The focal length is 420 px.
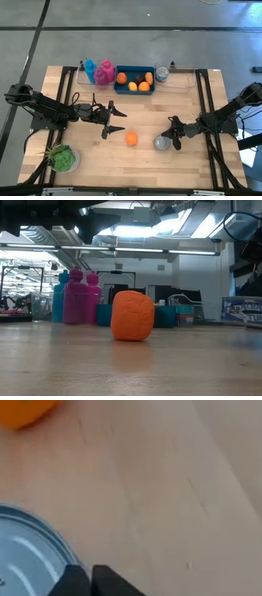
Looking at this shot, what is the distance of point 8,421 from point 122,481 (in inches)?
3.01

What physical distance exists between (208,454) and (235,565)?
0.192 feet

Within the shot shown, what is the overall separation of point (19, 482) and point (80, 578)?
137 mm

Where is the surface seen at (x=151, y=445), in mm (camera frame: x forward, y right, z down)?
(217, 9, -26)

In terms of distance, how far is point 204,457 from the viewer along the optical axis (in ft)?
0.676

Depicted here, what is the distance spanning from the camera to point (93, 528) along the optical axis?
194mm

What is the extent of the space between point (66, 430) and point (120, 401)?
0.034 m

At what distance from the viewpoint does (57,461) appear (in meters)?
0.224

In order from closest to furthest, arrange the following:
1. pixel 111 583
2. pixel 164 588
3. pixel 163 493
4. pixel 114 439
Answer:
pixel 111 583, pixel 164 588, pixel 163 493, pixel 114 439

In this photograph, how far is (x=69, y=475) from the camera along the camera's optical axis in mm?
216

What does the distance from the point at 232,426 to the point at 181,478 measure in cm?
3.8

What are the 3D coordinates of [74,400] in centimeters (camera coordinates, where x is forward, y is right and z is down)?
(25.1, -3.5, -5.8)

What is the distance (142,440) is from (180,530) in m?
0.058

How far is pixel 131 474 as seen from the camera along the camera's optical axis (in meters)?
0.209

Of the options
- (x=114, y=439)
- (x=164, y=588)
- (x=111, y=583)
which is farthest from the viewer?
(x=114, y=439)

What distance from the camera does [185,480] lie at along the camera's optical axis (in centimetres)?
20.0

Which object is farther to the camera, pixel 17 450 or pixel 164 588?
pixel 17 450

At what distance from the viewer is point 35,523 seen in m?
0.135

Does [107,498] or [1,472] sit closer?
[107,498]

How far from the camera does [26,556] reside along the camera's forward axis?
128mm

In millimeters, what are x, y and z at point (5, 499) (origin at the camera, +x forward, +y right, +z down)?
(216, -67, 1)

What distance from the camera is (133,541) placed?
0.186m

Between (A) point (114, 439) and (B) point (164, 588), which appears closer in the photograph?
(B) point (164, 588)
